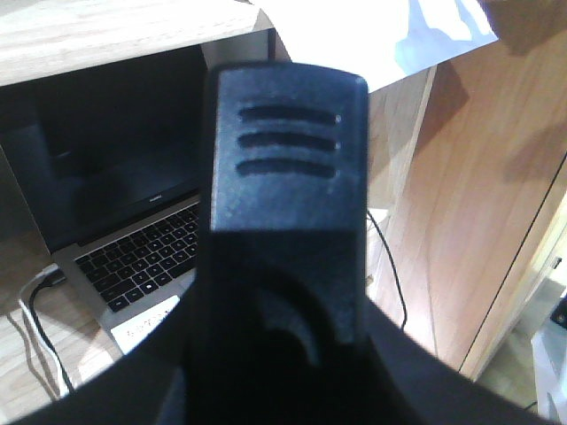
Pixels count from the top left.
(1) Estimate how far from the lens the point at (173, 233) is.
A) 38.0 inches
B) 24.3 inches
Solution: B) 24.3 inches
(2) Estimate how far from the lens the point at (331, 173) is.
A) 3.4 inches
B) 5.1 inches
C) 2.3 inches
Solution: A) 3.4 inches
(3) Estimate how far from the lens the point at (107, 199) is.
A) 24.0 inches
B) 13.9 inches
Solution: A) 24.0 inches
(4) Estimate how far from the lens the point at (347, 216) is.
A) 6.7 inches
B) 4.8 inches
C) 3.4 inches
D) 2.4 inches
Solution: C) 3.4 inches
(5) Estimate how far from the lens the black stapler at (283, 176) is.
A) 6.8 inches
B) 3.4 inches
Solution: B) 3.4 inches
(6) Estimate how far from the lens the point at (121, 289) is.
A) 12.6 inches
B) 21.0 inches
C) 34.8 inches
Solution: B) 21.0 inches
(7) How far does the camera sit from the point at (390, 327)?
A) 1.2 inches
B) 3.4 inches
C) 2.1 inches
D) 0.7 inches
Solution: B) 3.4 inches
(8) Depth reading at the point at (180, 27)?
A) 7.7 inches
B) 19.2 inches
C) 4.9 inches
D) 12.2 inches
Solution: D) 12.2 inches
